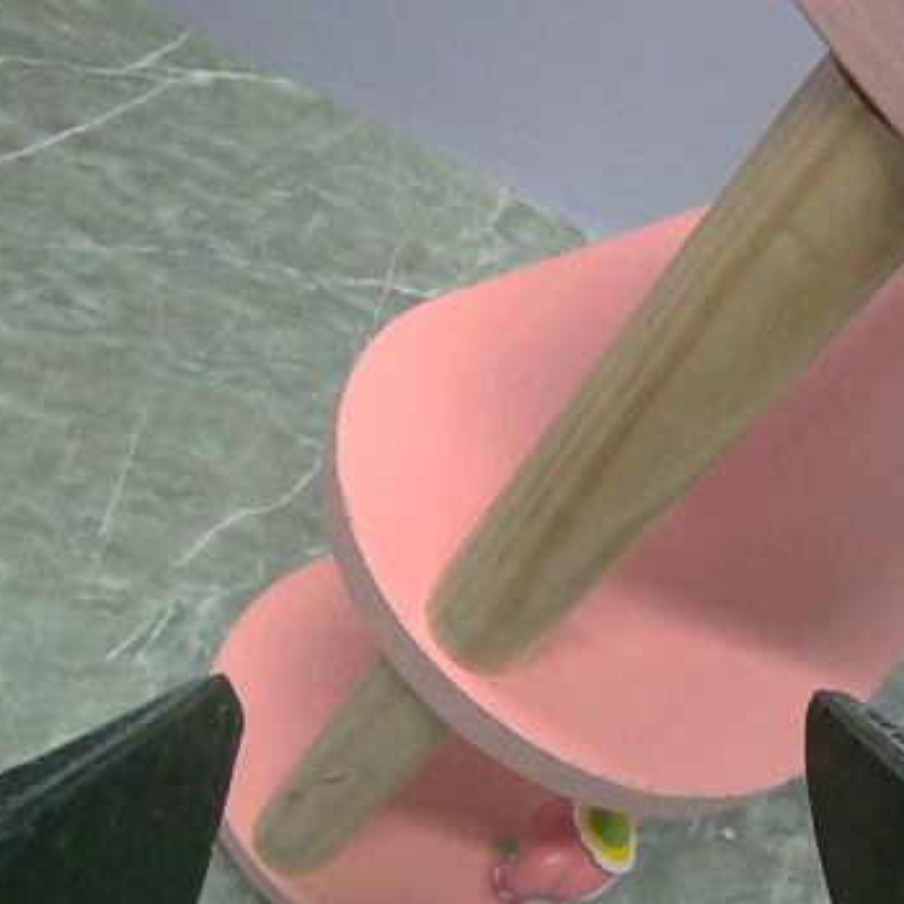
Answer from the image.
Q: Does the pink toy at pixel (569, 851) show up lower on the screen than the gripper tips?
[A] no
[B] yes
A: [B] yes
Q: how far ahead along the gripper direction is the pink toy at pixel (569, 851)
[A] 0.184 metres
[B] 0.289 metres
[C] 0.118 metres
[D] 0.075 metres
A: [D] 0.075 metres
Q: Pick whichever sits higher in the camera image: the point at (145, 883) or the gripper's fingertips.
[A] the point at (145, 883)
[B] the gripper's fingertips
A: [B] the gripper's fingertips
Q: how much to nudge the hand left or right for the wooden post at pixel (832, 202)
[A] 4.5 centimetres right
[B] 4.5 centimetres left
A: [A] 4.5 centimetres right
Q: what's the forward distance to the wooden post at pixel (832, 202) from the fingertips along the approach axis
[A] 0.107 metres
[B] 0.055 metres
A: [B] 0.055 metres
